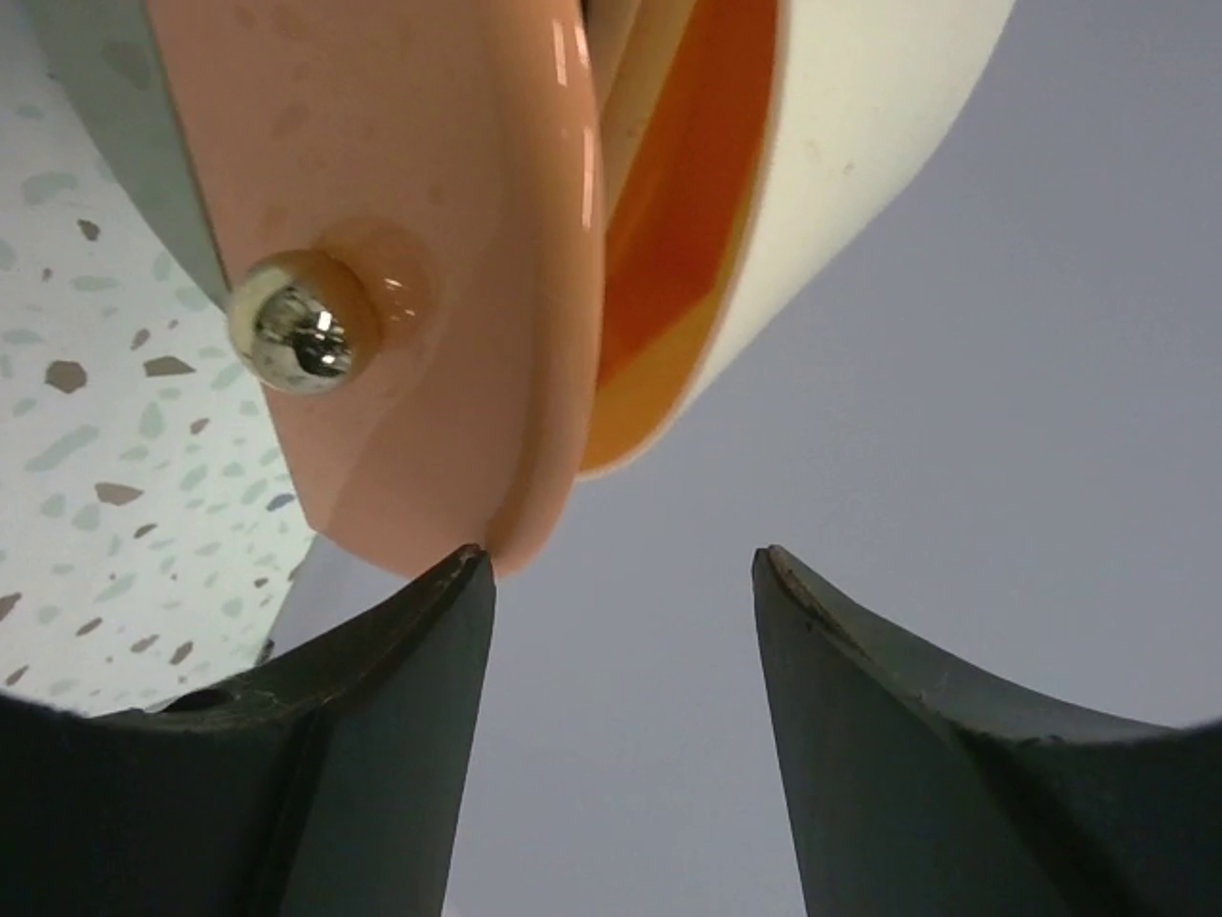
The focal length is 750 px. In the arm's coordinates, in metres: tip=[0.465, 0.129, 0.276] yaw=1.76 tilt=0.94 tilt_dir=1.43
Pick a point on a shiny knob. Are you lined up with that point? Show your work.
Shiny knob: at (296, 329)
Spot straight below the gripper: left of the picture
Offset right in the picture ≈ -0.012 m, ignoring height (the point only appears right of the landing spot because of the viewpoint)
Offset up in the picture ≈ 0.040 m
Picture right, in the arm's axes = (cos(yaw), sin(yaw)) = (cos(1.76), sin(1.76)) = (-0.188, 0.982)
Picture up, in the arm's axes = (-sin(yaw), cos(yaw)) = (-0.982, -0.188)
Move = offset right × picture right + offset up × picture up = -0.012 × (-0.188, 0.982) + 0.040 × (-0.982, -0.188) = (-0.037, -0.019) m
New position = tip + move = (0.465, 0.129) + (-0.037, -0.019) = (0.428, 0.110) m
Length of the move = √((-0.037)² + (-0.019)²) = 0.042 m
Lined up (within 0.02 m)? 0.042 ≥ 0.02, so no
